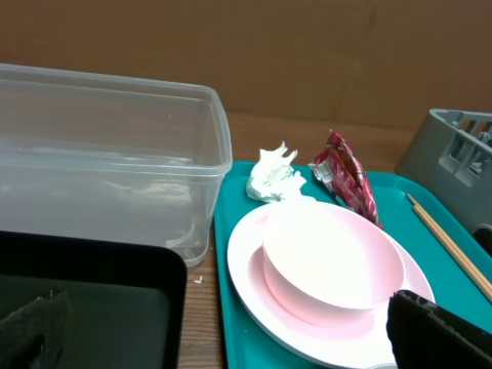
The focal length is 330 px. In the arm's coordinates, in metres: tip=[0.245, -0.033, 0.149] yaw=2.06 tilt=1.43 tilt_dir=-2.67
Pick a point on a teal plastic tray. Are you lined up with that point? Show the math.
Teal plastic tray: at (255, 352)
Going straight down, the gripper lands: below the image
Gap right in the image ≈ 0.046 m
Gap up in the image ≈ 0.074 m
Image right, in the arm's axes = (cos(yaw), sin(yaw)) = (cos(2.06), sin(2.06)) = (-0.470, 0.883)
Image up, in the arm's axes = (-sin(yaw), cos(yaw)) = (-0.883, -0.470)
Move = gap right × image right + gap up × image up = 0.046 × (-0.470, 0.883) + 0.074 × (-0.883, -0.470) = (-0.087, 0.006) m
Goal = tip + move = (0.245, -0.033) + (-0.087, 0.006) = (0.158, -0.027) m
Distance to move = √((-0.087)² + 0.006²) = 0.087 m
Lined up (within 0.02 m)? 0.087 ≥ 0.02, so no
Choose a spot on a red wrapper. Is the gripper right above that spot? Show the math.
Red wrapper: at (337, 169)
Going straight down, the gripper lands: below the image
Gap right in the image ≈ 0.158 m
Gap up in the image ≈ 0.303 m
Image right, in the arm's axes = (cos(yaw), sin(yaw)) = (cos(2.06), sin(2.06)) = (-0.470, 0.883)
Image up, in the arm's axes = (-sin(yaw), cos(yaw)) = (-0.883, -0.470)
Move = gap right × image right + gap up × image up = 0.158 × (-0.470, 0.883) + 0.303 × (-0.883, -0.470) = (-0.342, -0.003) m
Goal = tip + move = (0.245, -0.033) + (-0.342, -0.003) = (-0.097, -0.036) m
Distance to move = √((-0.342)² + (-0.003)²) = 0.342 m
Lined up (within 0.02 m)? 0.342 ≥ 0.02, so no
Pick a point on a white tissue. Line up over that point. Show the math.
White tissue: at (276, 182)
Going straight down, the gripper lands: below the image
Gap right in the image ≈ 0.076 m
Gap up in the image ≈ 0.269 m
Image right, in the arm's axes = (cos(yaw), sin(yaw)) = (cos(2.06), sin(2.06)) = (-0.470, 0.883)
Image up, in the arm's axes = (-sin(yaw), cos(yaw)) = (-0.883, -0.470)
Move = gap right × image right + gap up × image up = 0.076 × (-0.470, 0.883) + 0.269 × (-0.883, -0.470) = (-0.273, -0.059) m
Goal = tip + move = (0.245, -0.033) + (-0.273, -0.059) = (-0.028, -0.092) m
Distance to move = √((-0.273)² + (-0.059)²) = 0.279 m
Lined up before moving (within 0.02 m)? 0.279 ≥ 0.02, so no
